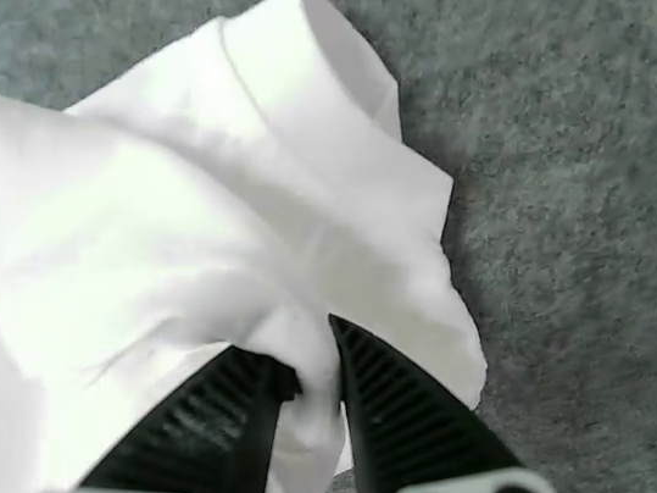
The spot at (427,76) appears at a camera distance of 0.135 meters.
The real-world distance between the spot at (205,1) and the spot at (540,319) is approximately 0.122 meters.
The estimated depth of the spot at (205,1) from the camera is 0.129 meters.
The spot at (616,73) lies at roughly 0.134 meters from the camera.
